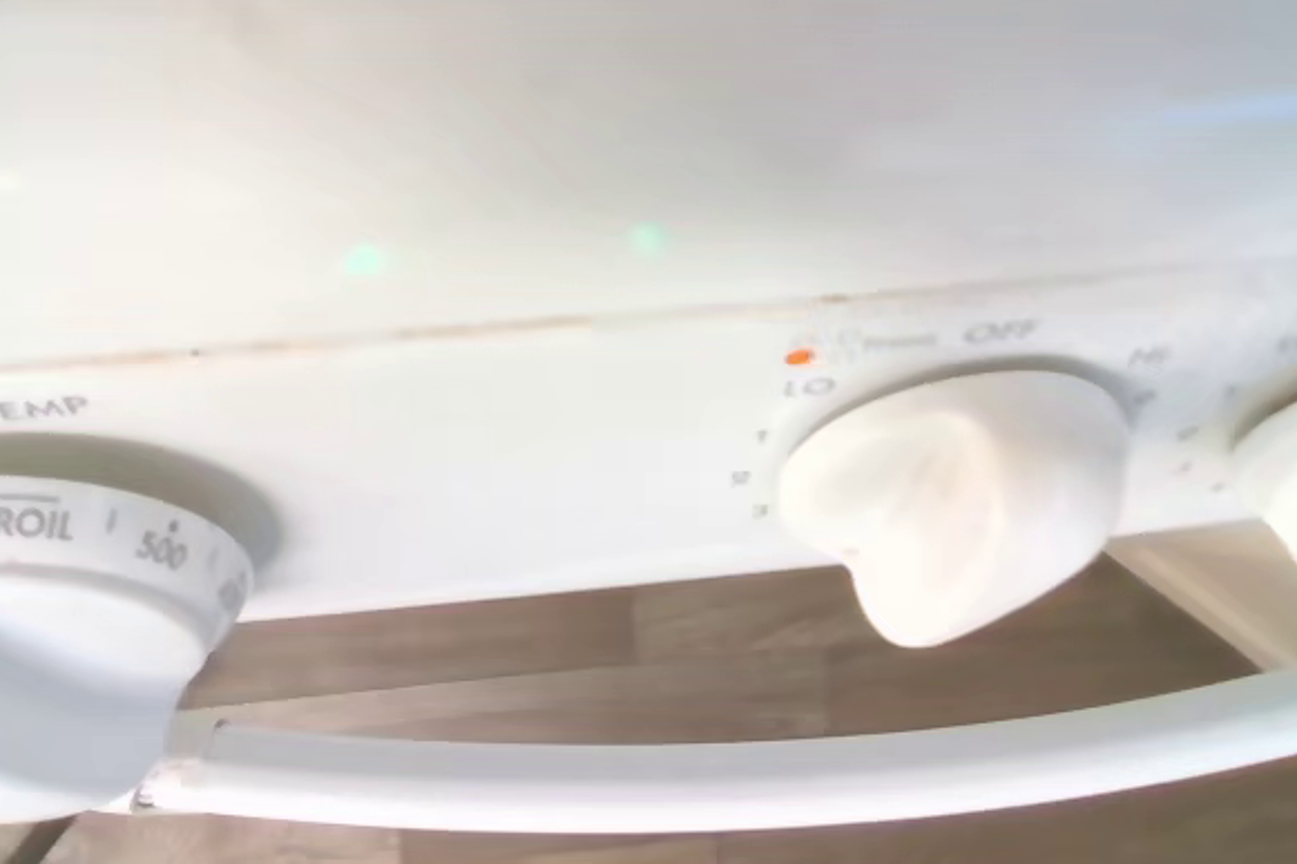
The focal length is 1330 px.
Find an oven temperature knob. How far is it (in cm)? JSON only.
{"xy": [34, 641], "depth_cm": 16.7}
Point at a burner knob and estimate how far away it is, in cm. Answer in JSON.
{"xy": [949, 496], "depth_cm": 17.6}
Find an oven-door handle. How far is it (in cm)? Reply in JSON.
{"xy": [771, 766], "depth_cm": 28.1}
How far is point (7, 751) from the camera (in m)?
0.166
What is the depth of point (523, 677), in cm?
104.7
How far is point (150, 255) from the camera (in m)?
0.140
